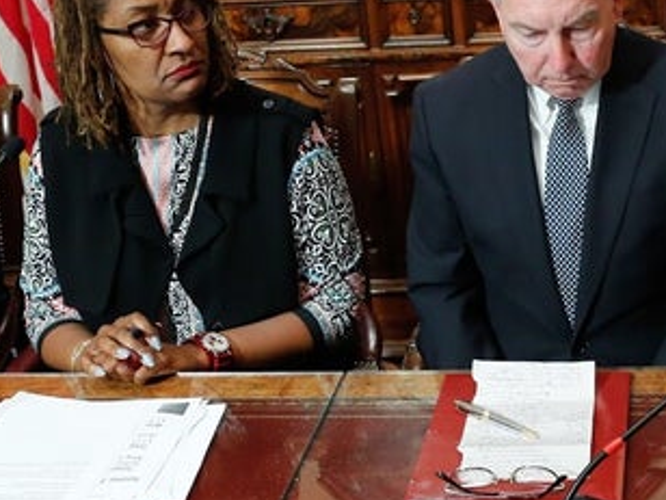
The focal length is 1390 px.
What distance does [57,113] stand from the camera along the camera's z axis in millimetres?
2277

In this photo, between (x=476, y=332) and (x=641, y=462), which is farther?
(x=476, y=332)

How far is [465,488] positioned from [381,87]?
2.14 meters

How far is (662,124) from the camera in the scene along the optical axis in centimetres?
205

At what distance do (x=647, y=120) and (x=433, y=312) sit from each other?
0.45 meters

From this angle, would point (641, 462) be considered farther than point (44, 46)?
No

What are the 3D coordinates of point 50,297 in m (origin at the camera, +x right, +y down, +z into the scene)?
(-0.46, 0.08, 2.28)

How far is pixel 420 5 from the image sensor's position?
3425 millimetres

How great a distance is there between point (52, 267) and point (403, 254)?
1.51 m

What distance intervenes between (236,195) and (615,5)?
0.66 metres

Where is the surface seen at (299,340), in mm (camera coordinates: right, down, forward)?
(-51, 141, 2164)

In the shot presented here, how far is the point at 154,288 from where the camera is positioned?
7.33ft

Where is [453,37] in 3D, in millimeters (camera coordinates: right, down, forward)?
(299, -527, 3428)

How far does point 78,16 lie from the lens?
2.15 meters

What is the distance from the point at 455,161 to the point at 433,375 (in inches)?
18.6

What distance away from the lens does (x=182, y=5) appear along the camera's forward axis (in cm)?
212

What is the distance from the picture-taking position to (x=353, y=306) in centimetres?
224

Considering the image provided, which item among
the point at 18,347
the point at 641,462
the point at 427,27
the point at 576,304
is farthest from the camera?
the point at 427,27

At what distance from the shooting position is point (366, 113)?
3.57 meters

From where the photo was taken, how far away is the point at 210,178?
221cm

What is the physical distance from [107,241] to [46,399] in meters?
0.41

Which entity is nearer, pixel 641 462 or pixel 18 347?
pixel 641 462

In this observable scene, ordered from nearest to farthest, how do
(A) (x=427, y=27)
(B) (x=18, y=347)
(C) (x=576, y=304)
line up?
(C) (x=576, y=304), (B) (x=18, y=347), (A) (x=427, y=27)
